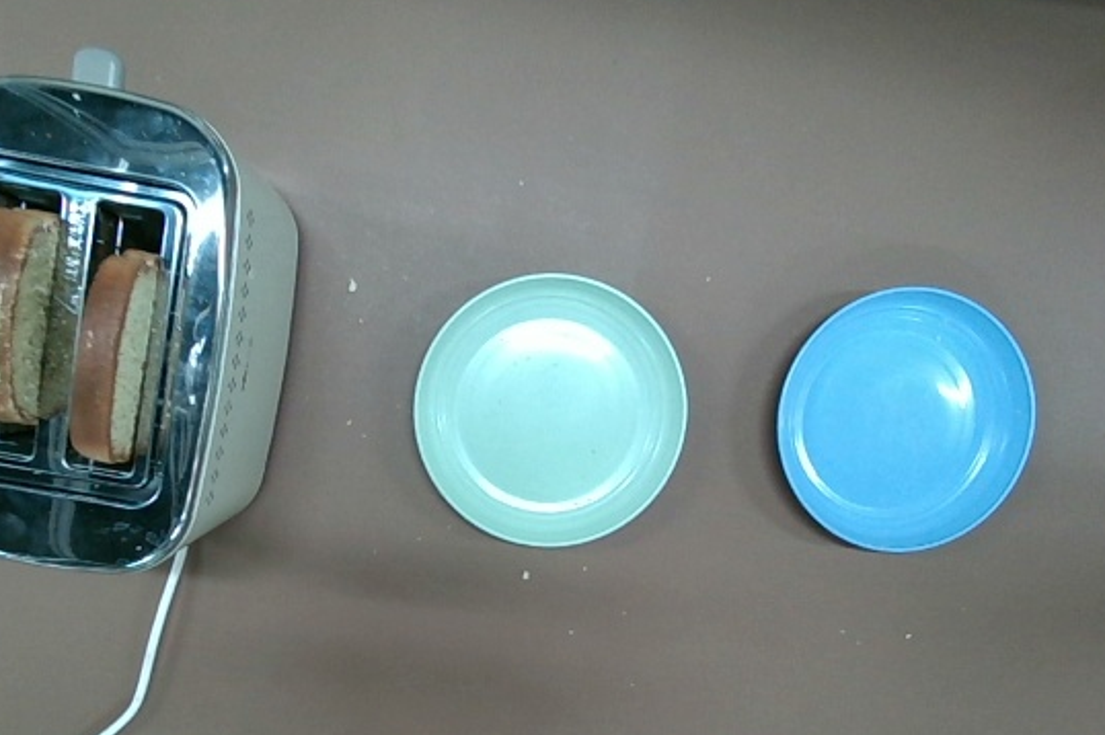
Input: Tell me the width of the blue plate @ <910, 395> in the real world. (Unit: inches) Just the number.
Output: 8
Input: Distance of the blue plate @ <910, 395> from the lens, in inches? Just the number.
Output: 24
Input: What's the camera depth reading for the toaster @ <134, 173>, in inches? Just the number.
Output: 16
